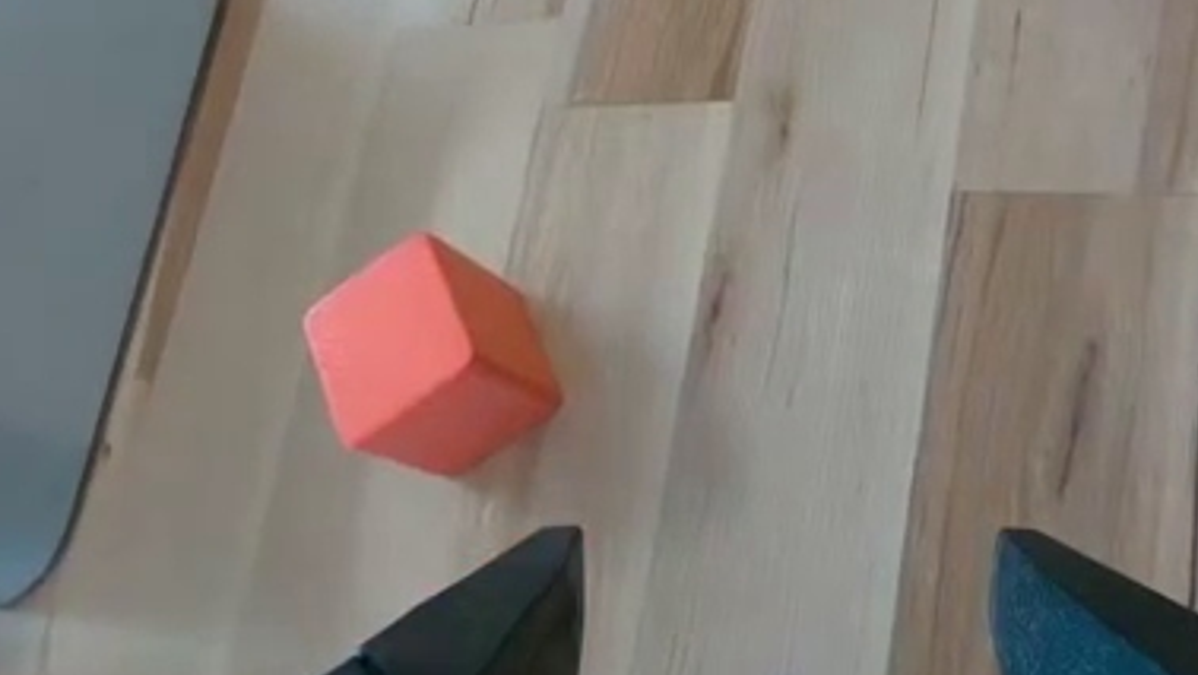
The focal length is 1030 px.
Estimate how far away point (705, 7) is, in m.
0.211
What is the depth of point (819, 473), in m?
0.176
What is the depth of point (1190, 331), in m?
0.160
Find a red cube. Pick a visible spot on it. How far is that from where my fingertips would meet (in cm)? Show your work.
Where the fingertips would meet: pixel (805, 581), depth: about 11.0 cm
Red cube: pixel (429, 356), depth: about 17.4 cm
Forward = object depth - fingertip depth = 17.4 - 11.0 = 6.4 cm
Right of the fingertips: about -5.8 cm
Down from the fingertips: about -2.7 cm
Straight-line distance = sqrt(forward^2 + right^2 + down^2) = sqrt(6.4^2 + (-5.8)^2 + (-2.7)^2) = 9.0 cm
